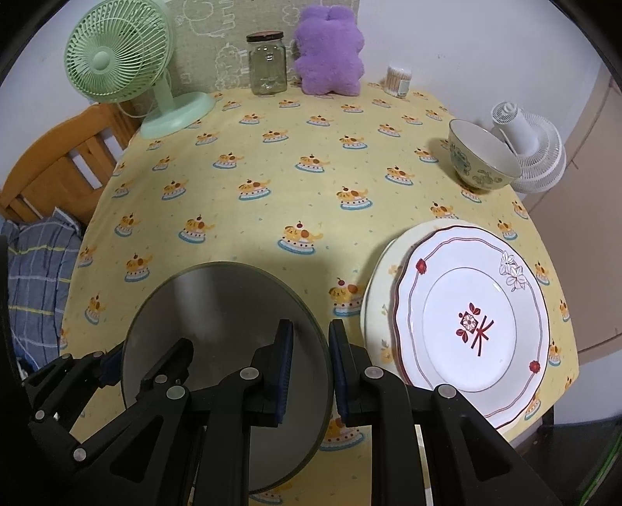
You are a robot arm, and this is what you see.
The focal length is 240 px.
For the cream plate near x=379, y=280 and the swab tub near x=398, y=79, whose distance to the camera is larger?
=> The swab tub
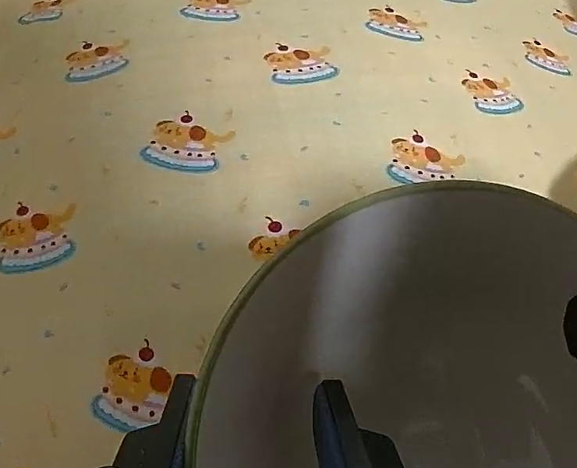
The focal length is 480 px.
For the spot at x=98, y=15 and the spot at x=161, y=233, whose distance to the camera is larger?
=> The spot at x=98, y=15
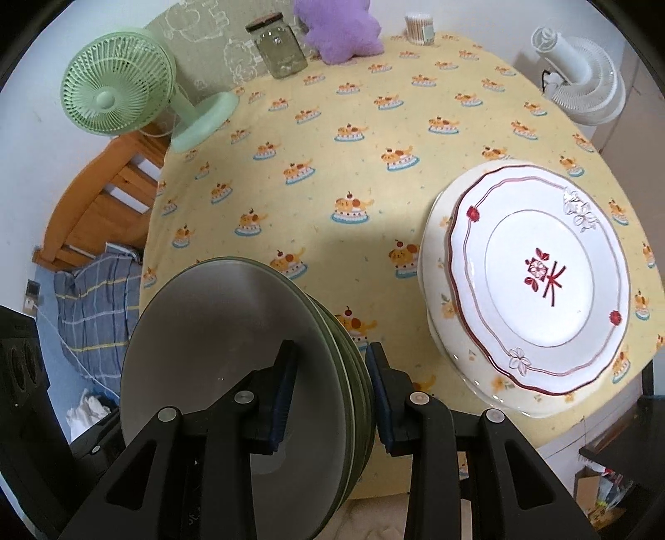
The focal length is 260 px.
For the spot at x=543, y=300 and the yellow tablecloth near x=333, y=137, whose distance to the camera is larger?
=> The yellow tablecloth near x=333, y=137
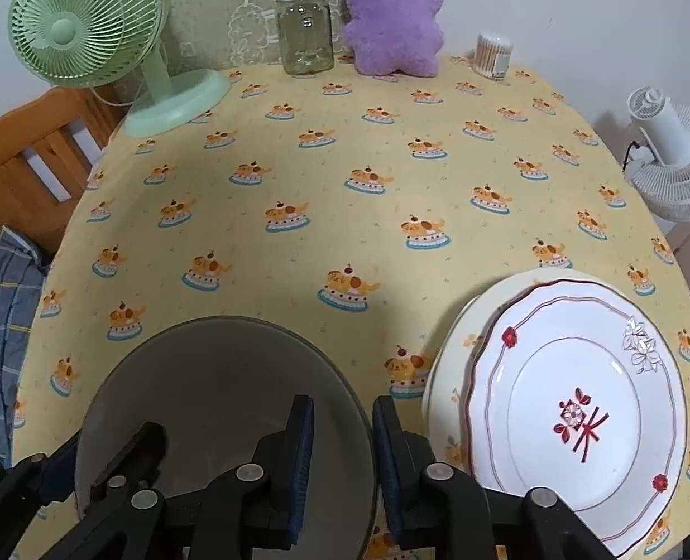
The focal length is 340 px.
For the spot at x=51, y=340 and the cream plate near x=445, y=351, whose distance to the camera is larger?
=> The spot at x=51, y=340
